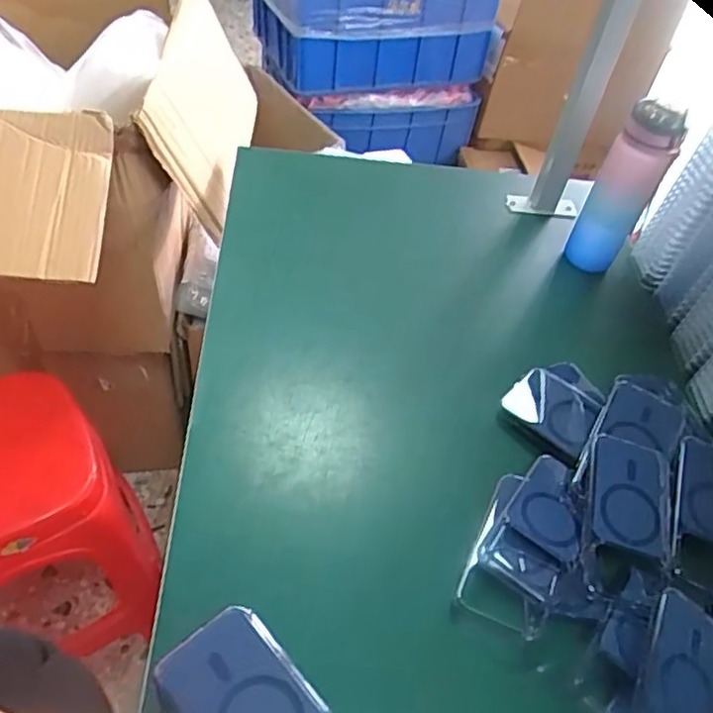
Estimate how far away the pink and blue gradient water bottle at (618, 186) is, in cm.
81.8
